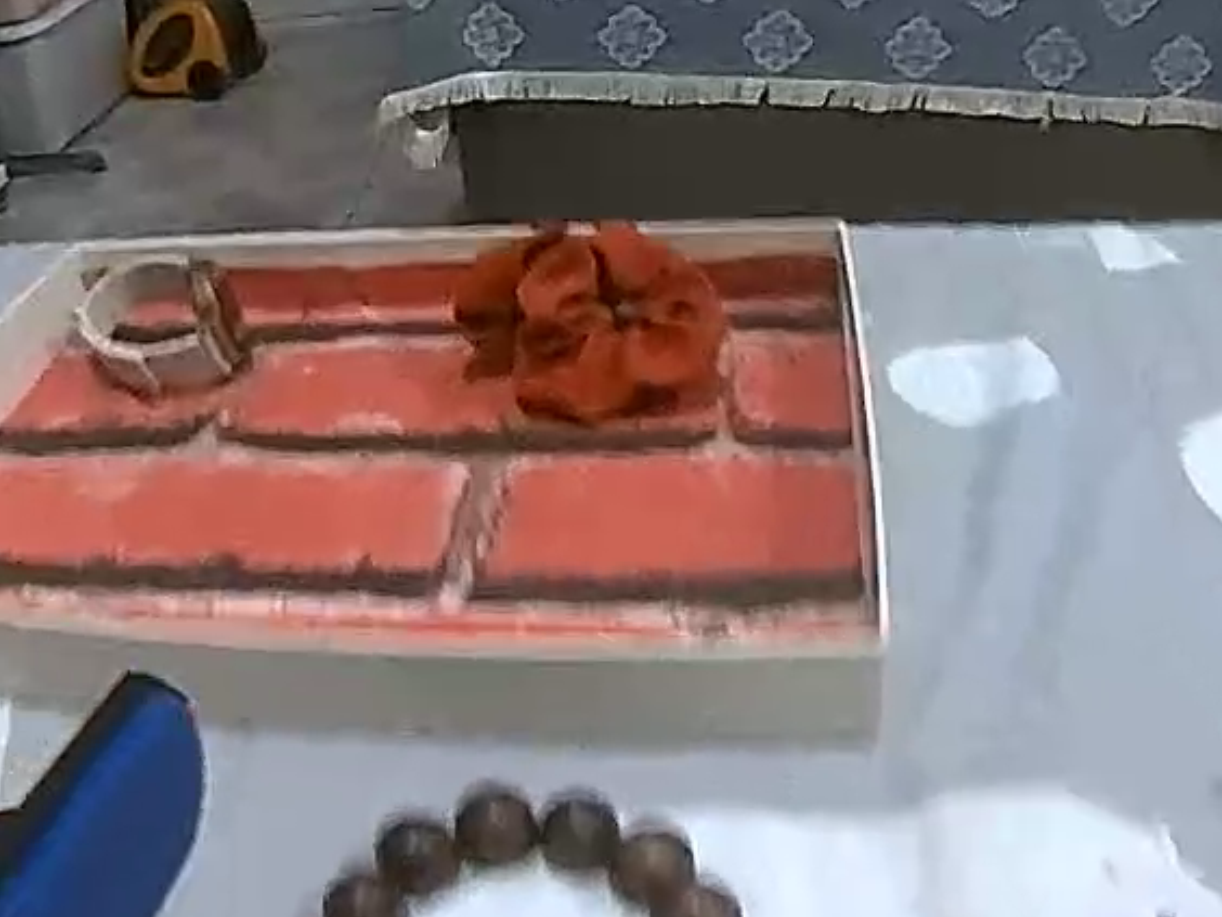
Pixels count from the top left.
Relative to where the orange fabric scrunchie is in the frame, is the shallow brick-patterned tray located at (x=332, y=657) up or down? Down.
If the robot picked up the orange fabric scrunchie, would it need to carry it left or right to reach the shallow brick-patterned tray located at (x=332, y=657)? Left.
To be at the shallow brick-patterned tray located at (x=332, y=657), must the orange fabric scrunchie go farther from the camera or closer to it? Closer.
